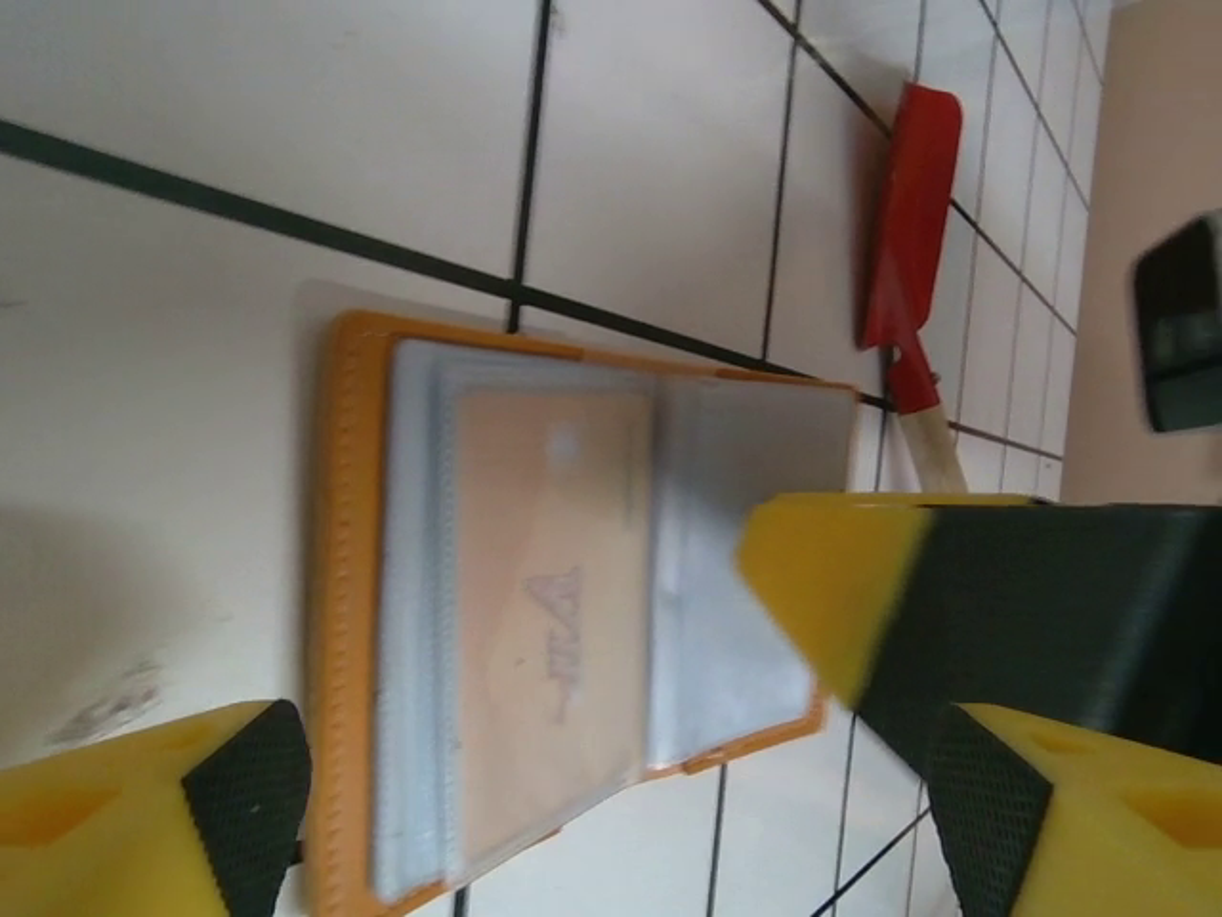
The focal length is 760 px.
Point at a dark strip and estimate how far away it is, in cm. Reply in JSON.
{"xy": [524, 234], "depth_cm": 14.9}
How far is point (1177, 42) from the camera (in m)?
0.619
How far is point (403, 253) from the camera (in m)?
0.129
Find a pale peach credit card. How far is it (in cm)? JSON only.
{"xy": [554, 467], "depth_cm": 14.8}
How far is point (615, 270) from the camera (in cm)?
17.1
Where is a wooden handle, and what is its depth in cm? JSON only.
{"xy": [927, 430], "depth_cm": 29.1}
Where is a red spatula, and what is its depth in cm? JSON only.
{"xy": [913, 209], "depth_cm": 27.4}
